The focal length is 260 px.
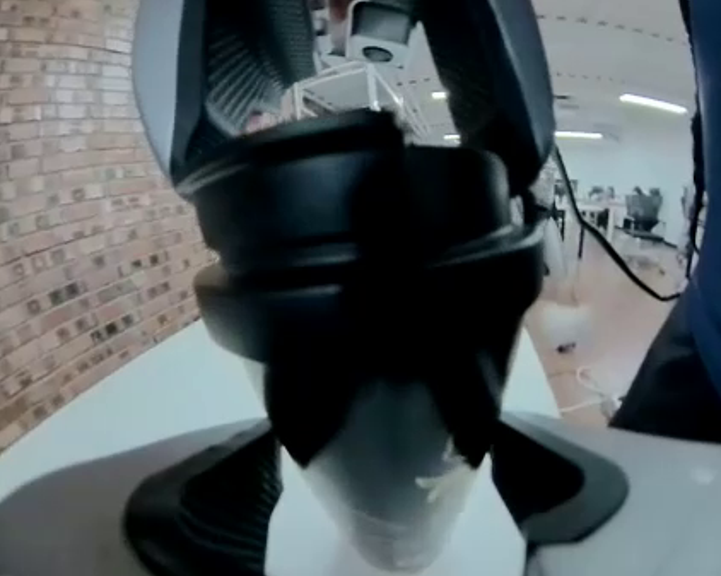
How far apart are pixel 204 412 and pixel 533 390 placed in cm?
36.0

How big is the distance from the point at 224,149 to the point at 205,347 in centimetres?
41.6

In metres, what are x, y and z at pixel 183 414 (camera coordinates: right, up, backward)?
(-0.199, -0.140, -0.240)

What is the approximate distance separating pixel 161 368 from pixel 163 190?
915 millimetres

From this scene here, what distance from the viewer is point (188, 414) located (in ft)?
0.789

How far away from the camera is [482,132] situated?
0.203 ft

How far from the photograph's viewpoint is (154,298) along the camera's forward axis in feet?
2.868

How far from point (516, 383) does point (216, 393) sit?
1.147 feet

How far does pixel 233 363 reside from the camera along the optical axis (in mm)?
333

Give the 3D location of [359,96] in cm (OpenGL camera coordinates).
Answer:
(-2.2, 159.5, -185.7)

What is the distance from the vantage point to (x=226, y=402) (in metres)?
0.259

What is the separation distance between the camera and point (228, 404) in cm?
25.6

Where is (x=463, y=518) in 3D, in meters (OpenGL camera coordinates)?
(0.069, -0.158, -0.132)

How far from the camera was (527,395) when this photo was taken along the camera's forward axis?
229 mm

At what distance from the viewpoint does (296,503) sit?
0.495 ft

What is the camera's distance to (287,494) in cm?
15.7
